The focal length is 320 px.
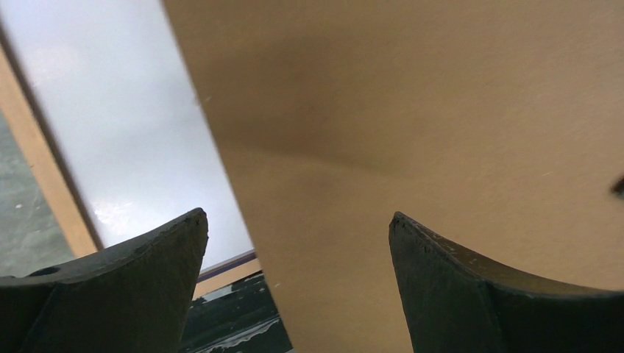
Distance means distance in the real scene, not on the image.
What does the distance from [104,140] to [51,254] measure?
99 millimetres

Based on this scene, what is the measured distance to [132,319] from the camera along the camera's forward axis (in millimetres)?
86

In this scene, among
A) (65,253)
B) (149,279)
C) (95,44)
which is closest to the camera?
(149,279)

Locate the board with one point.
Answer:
[412,110]

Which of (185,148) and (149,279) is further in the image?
(185,148)

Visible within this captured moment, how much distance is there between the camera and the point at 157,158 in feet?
0.874

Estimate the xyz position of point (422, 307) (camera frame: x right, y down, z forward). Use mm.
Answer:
(37, 42, 104)

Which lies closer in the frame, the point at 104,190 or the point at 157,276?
the point at 157,276

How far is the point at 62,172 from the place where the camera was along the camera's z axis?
22.5 centimetres

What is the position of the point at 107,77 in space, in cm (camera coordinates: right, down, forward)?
(-15.3, -7.6, 23.6)

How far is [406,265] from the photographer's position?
4.78 inches

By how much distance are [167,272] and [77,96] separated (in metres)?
0.197

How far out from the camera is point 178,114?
10.46 inches

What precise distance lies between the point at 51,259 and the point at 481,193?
1.044ft

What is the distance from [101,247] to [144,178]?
6.5cm

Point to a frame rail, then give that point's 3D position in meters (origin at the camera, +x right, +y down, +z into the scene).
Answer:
(44,169), at (-0.184, -0.006, 0.217)

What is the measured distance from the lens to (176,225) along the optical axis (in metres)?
0.117

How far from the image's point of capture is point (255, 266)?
0.320 meters

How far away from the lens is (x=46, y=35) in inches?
8.41
